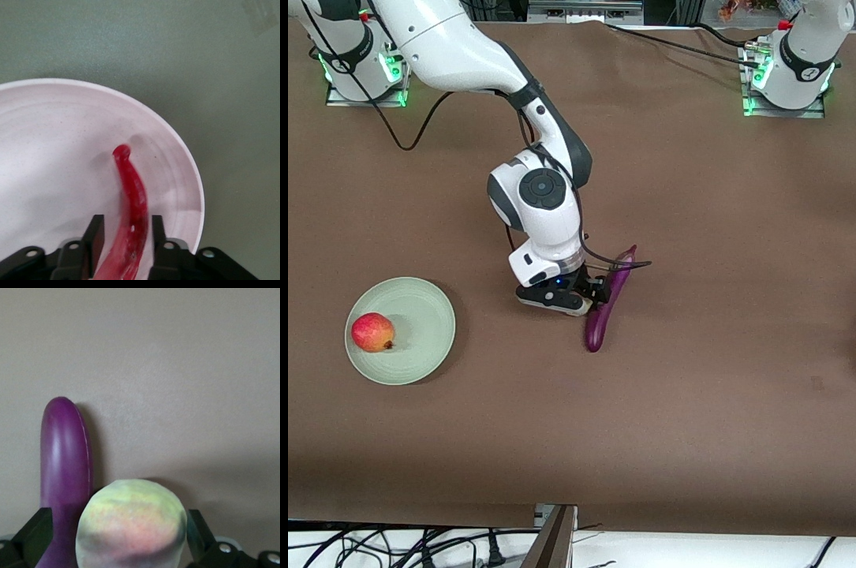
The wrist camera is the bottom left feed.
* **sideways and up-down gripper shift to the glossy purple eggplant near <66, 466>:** left: 4.2 centimeters, then up: 3.3 centimeters
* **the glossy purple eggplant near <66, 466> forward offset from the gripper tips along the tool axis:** 0.9 centimeters
